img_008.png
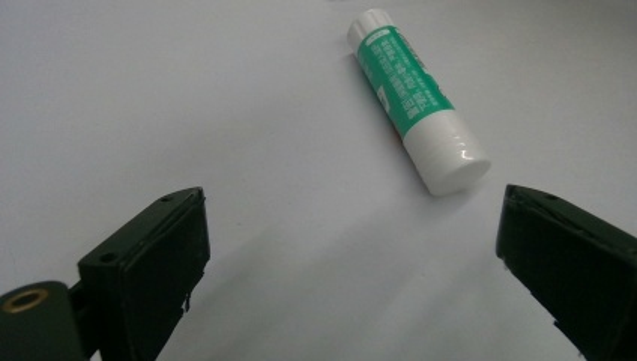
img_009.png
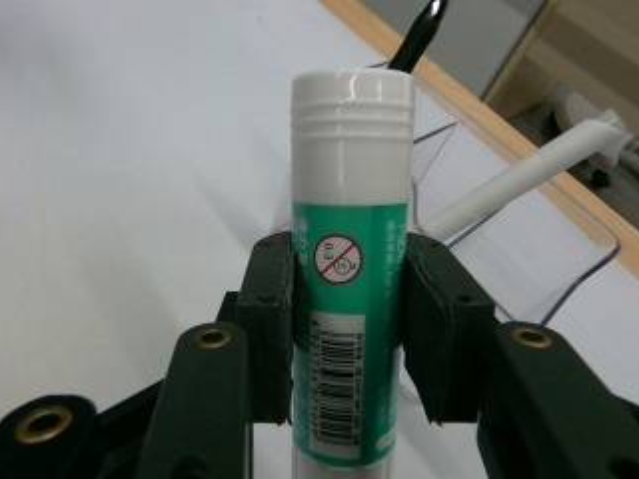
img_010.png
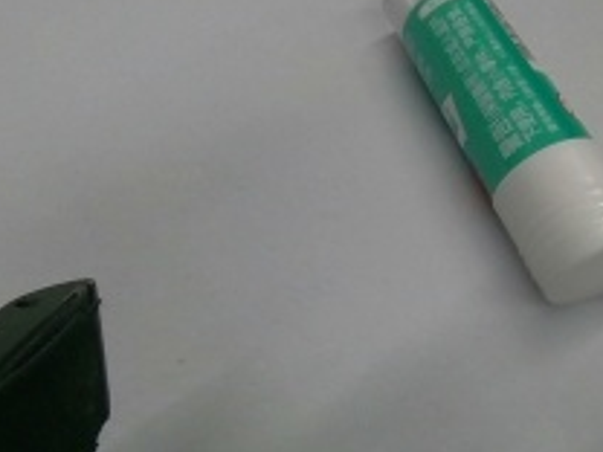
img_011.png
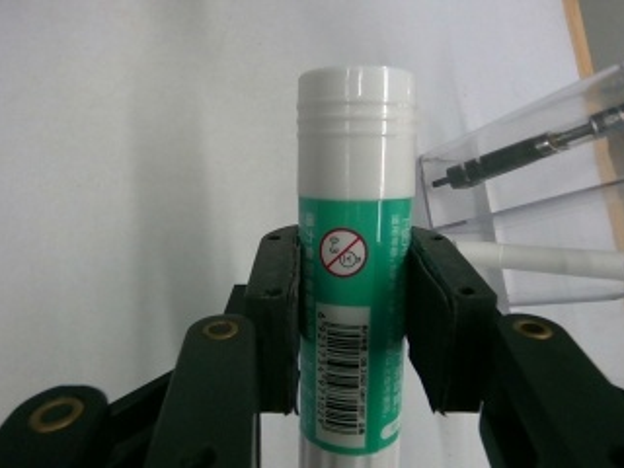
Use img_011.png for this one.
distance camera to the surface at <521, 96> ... 310 millimeters.
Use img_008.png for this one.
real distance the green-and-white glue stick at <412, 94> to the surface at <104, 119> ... 139 millimeters.
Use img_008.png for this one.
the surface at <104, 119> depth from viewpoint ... 149 millimeters.
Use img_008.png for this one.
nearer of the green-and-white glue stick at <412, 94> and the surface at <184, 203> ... The surface at <184, 203>.
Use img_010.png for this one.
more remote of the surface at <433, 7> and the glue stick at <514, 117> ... The surface at <433, 7>.
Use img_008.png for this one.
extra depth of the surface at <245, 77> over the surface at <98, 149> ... 27 millimeters.
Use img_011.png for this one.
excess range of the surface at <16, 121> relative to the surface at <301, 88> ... 47 millimeters.
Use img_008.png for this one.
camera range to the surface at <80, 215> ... 125 millimeters.
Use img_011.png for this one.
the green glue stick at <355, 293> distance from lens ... 82 millimeters.
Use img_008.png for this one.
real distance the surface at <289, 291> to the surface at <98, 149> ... 103 millimeters.
